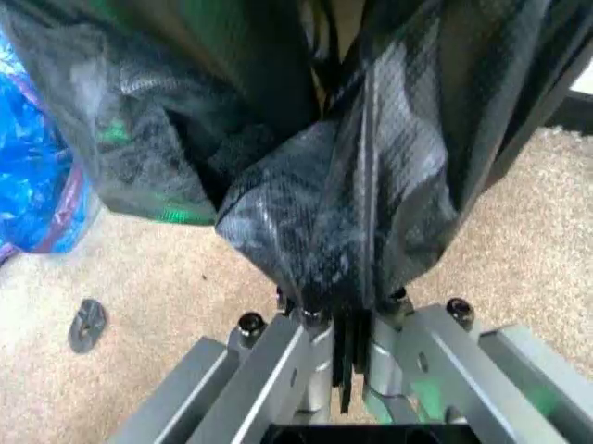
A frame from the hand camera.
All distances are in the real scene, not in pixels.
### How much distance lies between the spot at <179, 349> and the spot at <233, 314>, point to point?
That's roughly 3 in.

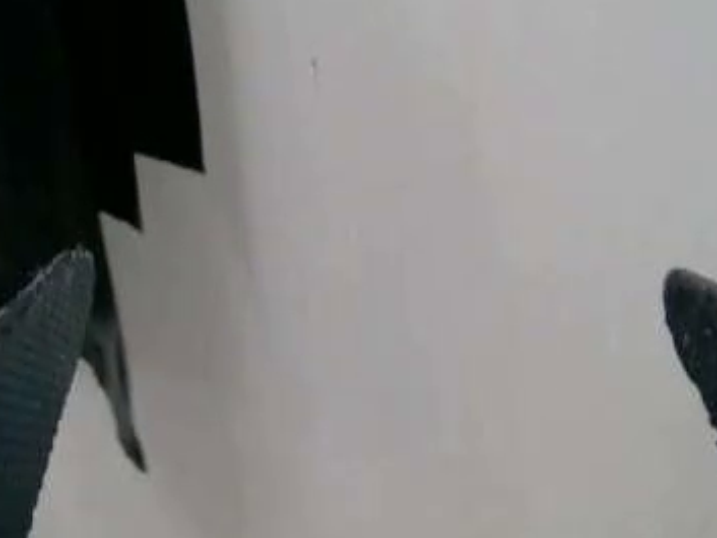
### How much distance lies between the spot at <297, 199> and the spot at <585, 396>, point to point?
That's roughly 9 in.

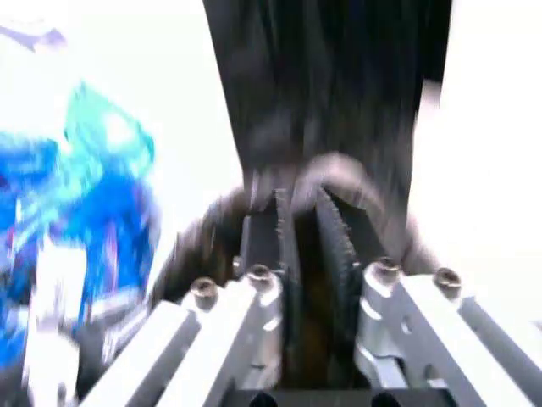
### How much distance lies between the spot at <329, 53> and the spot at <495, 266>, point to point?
That's roughly 15 in.

